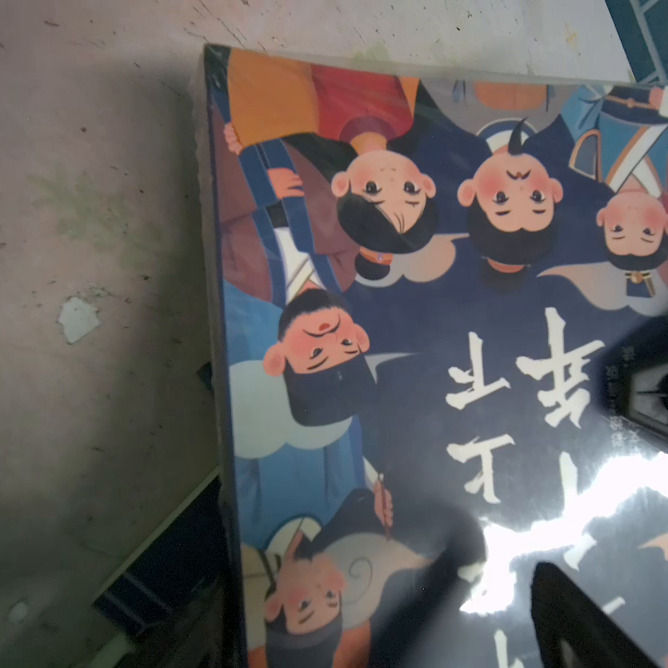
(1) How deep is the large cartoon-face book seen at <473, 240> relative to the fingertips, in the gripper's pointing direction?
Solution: 5.2cm.
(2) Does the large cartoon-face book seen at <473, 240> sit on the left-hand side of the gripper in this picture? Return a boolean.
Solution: False
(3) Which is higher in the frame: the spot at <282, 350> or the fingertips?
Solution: The spot at <282, 350>.
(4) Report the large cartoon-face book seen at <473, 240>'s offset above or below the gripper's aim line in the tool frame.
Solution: Up by 6.9cm.
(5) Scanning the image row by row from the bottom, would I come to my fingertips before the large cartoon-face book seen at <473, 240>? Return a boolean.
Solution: True.
